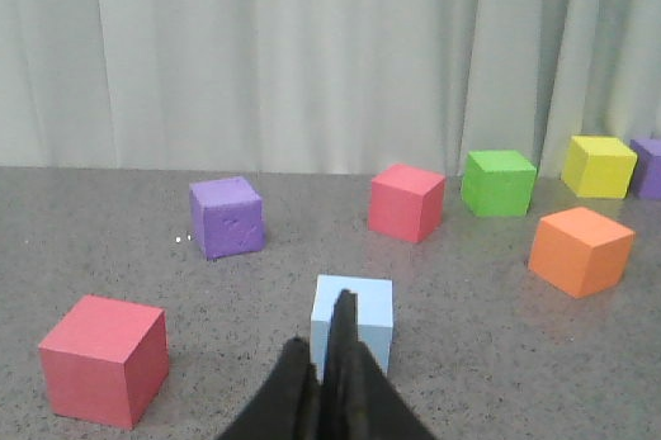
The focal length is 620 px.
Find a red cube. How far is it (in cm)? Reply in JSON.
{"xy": [104, 356], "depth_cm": 39.9}
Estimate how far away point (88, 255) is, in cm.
61.6
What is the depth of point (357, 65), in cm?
75.4
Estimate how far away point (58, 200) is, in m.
0.716
